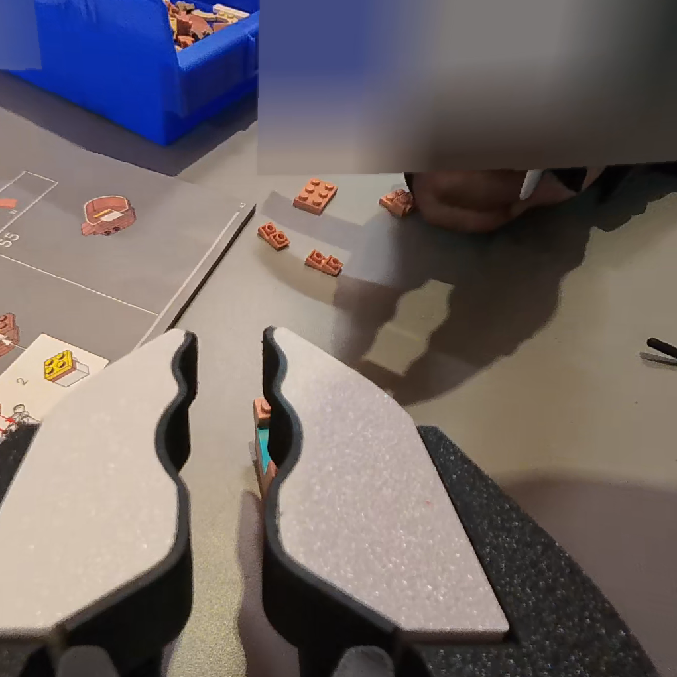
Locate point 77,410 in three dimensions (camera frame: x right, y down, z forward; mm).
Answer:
(-47, 13, 89)

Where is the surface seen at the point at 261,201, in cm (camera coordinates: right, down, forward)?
(-4.4, -7.4, 29.3)

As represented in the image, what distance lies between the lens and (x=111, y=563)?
63 millimetres

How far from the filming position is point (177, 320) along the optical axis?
0.22 metres

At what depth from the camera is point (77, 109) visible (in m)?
0.32

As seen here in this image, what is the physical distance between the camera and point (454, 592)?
0.07m

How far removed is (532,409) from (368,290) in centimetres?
8.7

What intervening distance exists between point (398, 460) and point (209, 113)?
11.89 inches

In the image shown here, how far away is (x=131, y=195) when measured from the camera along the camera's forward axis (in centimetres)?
27.1

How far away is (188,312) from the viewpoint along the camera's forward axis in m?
0.23

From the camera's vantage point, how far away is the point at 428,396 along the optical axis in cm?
22.7

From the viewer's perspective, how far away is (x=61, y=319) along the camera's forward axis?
0.21m

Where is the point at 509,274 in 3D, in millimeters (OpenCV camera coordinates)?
(80, -30, 290)

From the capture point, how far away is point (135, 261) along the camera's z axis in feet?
0.79
